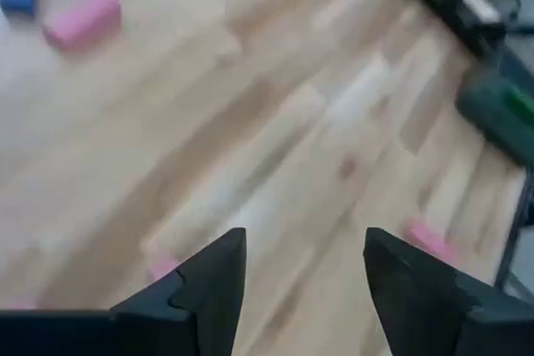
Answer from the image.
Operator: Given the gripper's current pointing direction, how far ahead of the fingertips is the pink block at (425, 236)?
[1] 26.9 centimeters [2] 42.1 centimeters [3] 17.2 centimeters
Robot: 1
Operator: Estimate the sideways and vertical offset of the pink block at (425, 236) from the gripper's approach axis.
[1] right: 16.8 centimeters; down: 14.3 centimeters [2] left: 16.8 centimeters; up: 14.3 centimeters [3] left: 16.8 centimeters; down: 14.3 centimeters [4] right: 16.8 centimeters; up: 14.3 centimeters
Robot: 1
